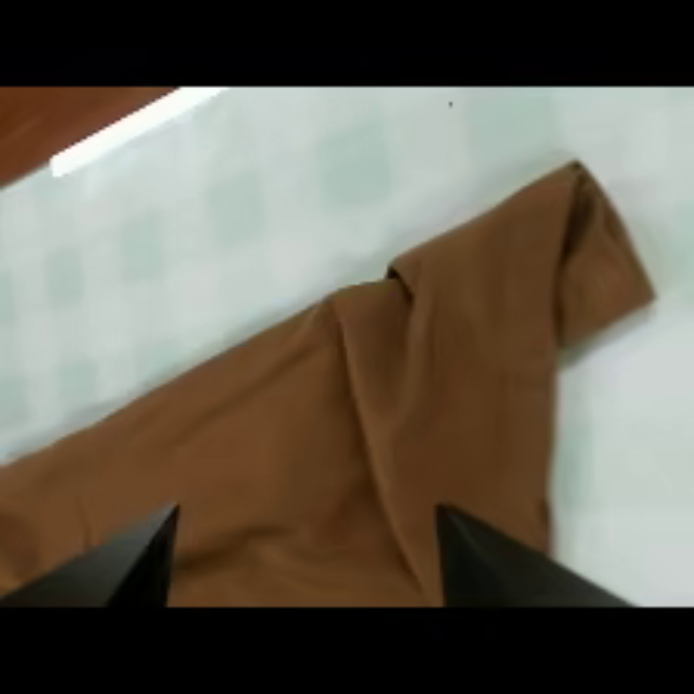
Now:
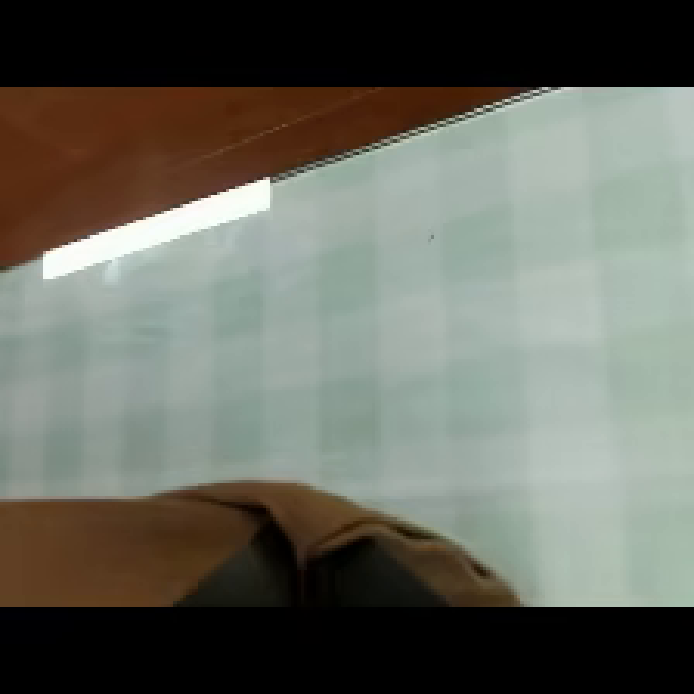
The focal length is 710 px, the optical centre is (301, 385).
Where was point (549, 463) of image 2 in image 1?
[605, 360]
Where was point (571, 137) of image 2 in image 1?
out of view
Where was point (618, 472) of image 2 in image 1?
[687, 365]
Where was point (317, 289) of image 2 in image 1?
[320, 182]
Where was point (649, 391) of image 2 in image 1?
out of view
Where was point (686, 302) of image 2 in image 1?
out of view
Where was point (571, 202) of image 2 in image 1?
out of view
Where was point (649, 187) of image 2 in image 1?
out of view
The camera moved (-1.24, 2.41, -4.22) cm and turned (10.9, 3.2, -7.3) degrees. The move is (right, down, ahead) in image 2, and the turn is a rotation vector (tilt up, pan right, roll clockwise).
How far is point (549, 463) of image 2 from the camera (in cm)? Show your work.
Same point in image 1: (605, 360)
Lens distortion: small
Corrected for the turn = (605, 360) rotated by (-10.9, -3.2, 7.3) degrees = (556, 531)
Disparity in y = 531 - 463 = 68 px
Pixels from centre = 531 - 385 = 146 px
Depth = (focal length × move down - pixels from centre × move ahead) / disparity = (710 × 2.41 - 146 × (-4.22)) / 68 = (1711.1 - (-616.12)) / 68 = 2327.22 / 68 = 34.2 cm
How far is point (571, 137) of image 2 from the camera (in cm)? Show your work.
Same point in image 1: out of view, so can't triangulate
Estimated depth ≈ 37.0 cm
